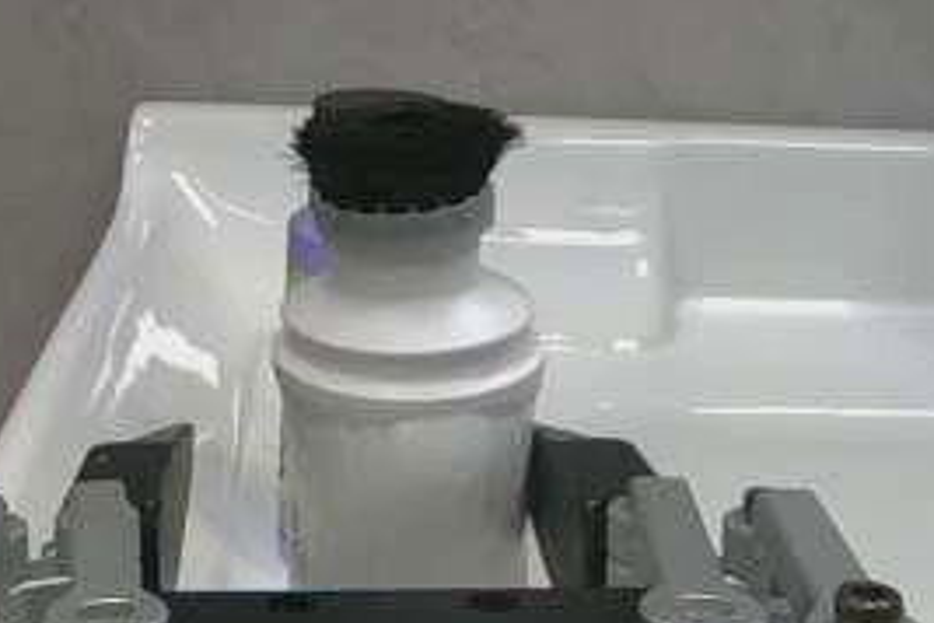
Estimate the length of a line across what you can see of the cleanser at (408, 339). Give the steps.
True size ≈ 3.8 cm
Opposite edges: (278, 339), (536, 339)
Size in pixels = 536 − 278 = 258 px
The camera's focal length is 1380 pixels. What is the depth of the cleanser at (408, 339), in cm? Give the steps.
Depth = focal length × true size / size in pixels = 1380 × 3.8 / 258 = 20.3 cm
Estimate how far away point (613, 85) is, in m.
0.572
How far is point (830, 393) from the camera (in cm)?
48.9
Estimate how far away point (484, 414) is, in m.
0.195
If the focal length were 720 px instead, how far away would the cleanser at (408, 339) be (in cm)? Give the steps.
Depth = focal length × true size / size in pixels = 720 × 3.8 / 258 = 10.6 cm
